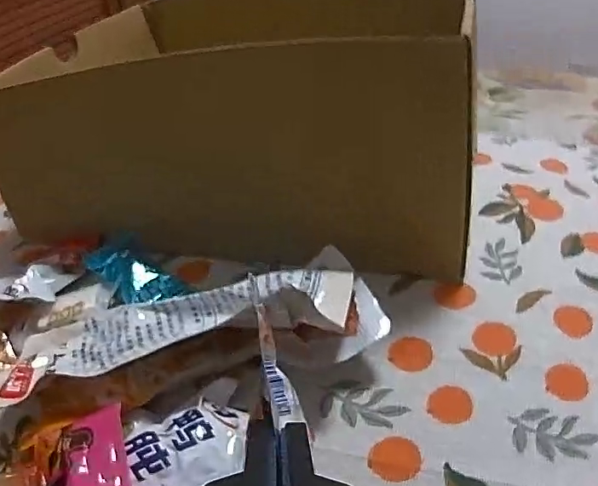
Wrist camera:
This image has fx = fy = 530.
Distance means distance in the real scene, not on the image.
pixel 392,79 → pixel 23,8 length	109.1 cm
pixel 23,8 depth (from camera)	96.0 cm
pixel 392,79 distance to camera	20.1 cm
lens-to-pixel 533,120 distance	107.5 cm
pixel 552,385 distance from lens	19.5 cm
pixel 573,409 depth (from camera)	18.3 cm
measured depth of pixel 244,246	28.6 cm
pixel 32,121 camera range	27.2 cm
